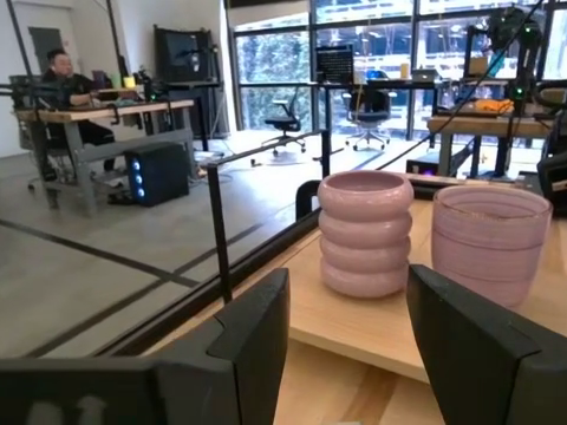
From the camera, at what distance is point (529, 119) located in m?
1.628

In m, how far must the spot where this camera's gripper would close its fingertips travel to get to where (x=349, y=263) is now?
0.237

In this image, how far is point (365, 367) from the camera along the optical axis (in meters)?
0.332

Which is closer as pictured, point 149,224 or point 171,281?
point 171,281

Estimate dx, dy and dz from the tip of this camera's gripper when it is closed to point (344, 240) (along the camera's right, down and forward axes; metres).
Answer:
(0.036, 0.004, 0.227)

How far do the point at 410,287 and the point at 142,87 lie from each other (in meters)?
3.404

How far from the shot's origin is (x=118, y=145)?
295.9cm

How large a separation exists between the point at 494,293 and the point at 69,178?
3319 millimetres

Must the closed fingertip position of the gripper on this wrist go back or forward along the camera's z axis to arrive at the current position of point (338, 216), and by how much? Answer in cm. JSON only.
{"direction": "forward", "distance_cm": 22.7}

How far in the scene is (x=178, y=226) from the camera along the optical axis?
8.958 feet

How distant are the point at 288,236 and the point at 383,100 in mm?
3272

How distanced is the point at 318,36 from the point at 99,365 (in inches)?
183.21

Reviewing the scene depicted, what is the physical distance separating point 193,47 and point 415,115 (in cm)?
216.1

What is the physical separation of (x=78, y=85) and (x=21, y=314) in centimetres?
168.1

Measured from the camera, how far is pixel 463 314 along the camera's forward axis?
0.233 ft

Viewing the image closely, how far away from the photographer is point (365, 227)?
326 millimetres

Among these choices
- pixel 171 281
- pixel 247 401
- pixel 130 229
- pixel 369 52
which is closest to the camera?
pixel 247 401

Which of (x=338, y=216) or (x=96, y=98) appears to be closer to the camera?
(x=338, y=216)

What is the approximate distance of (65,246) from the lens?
8.216 ft

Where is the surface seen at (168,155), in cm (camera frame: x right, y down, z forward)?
(-90.3, -45.2, 309.4)

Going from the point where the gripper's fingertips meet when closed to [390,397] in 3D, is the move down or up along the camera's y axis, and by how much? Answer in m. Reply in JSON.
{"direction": "down", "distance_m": 0.129}

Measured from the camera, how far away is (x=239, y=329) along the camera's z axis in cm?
6.8

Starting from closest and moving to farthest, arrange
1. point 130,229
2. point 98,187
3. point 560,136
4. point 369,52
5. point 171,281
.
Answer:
point 560,136, point 171,281, point 130,229, point 98,187, point 369,52

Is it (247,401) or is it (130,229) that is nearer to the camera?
(247,401)

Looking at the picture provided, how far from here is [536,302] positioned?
13.05 inches

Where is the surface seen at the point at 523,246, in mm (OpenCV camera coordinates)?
(175, 25, 265)

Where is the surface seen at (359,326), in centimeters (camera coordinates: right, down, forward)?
(6.5, 9.7, 31.9)
